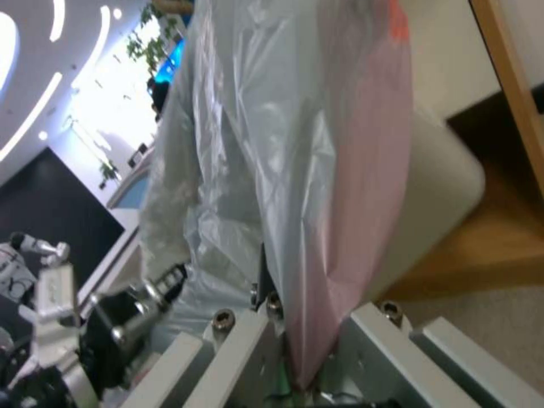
Give me the depth of the table located at column 510, row 84. 0.31 m
Which of the surface at column 472, row 104 and the surface at column 508, row 331 is at the greater distance from the camera? The surface at column 508, row 331
Calculate the distance from the table located at column 510, row 84 to the surface at column 523, row 122. 0.04 m
